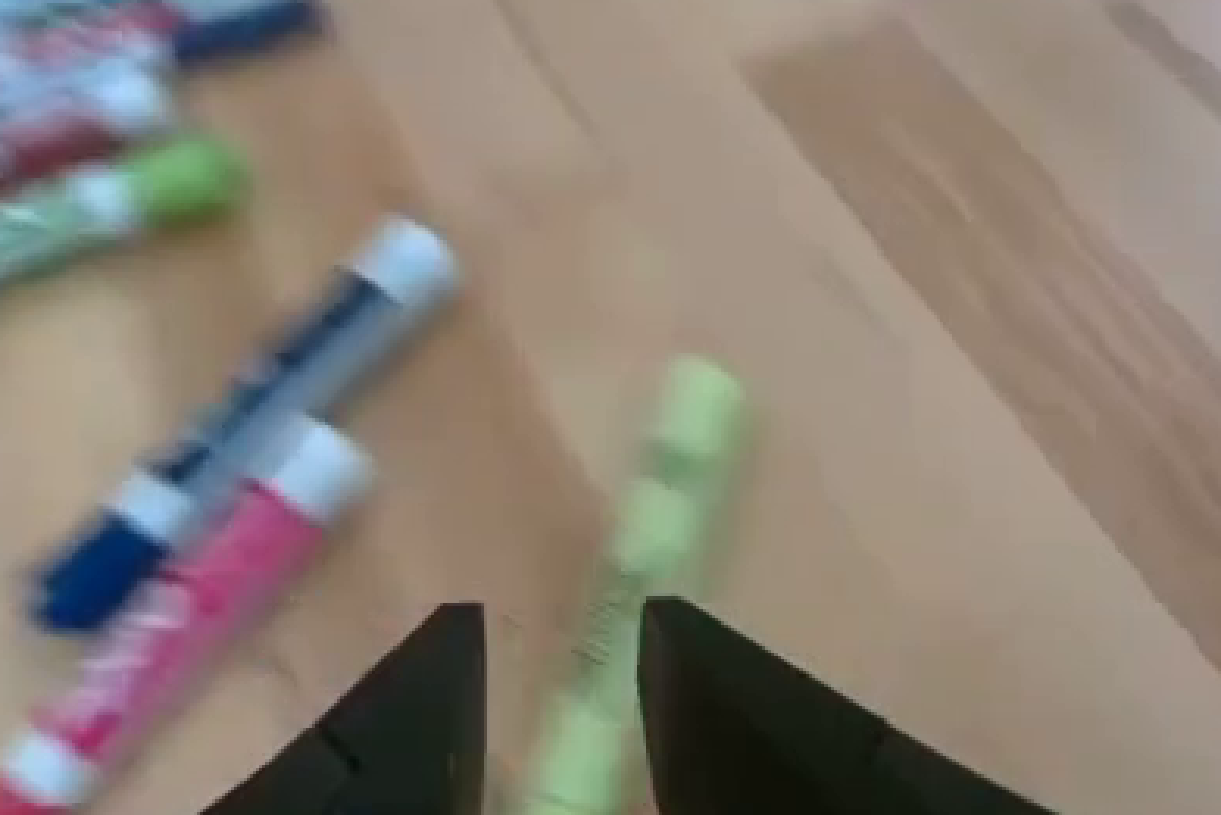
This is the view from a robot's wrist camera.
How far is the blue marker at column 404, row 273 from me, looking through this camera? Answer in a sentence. Relative to the camera, the blue marker at column 404, row 273 sits at a depth of 231 mm.
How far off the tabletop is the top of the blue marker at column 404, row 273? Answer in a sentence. Measured up from the tabletop, the highest point of the blue marker at column 404, row 273 is at 17 mm.
